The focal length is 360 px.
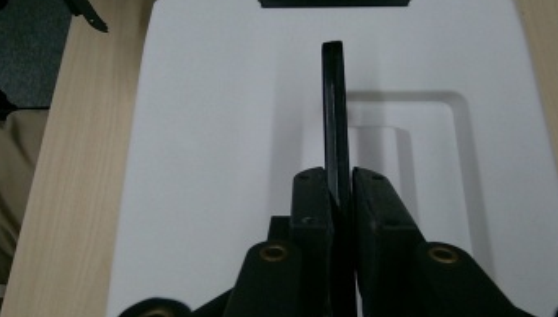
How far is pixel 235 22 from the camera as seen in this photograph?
168 millimetres

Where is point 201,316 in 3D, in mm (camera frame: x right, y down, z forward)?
(-13, 27, 61)

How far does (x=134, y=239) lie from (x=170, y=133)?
4.5 centimetres

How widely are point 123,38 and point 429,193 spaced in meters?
0.313

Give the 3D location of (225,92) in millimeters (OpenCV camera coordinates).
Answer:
(-23, -29, 157)

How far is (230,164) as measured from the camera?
0.143m

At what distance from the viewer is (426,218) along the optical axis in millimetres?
136

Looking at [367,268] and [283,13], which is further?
[283,13]

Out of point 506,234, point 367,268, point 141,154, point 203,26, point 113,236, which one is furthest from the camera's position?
point 113,236

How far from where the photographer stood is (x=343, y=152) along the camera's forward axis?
0.099 metres

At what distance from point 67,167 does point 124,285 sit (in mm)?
226

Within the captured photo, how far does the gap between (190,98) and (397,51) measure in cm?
9.6

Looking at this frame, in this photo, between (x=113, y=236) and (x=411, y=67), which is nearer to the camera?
(x=411, y=67)

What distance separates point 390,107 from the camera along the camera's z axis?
160 millimetres

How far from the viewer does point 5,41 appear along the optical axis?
1.131m

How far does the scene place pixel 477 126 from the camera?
14.7 centimetres

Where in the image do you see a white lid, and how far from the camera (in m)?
(217, 138), 0.148 m

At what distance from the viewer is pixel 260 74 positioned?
0.162 metres
